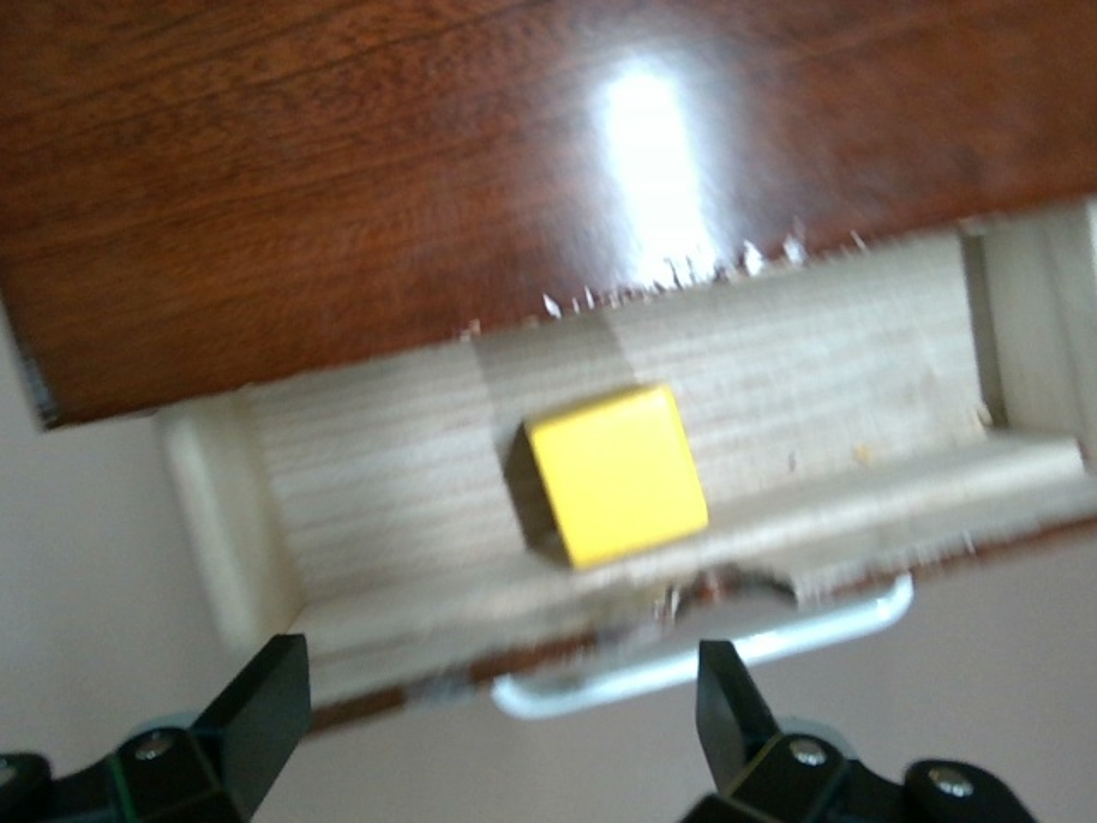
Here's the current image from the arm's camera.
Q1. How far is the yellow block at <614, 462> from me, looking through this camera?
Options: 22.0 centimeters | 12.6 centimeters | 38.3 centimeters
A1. 22.0 centimeters

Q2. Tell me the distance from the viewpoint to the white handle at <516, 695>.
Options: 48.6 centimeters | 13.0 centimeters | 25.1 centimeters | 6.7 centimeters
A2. 25.1 centimeters

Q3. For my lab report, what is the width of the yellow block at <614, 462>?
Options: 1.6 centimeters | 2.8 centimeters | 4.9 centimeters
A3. 4.9 centimeters

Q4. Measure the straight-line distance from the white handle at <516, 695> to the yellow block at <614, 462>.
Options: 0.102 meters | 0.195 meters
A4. 0.102 meters

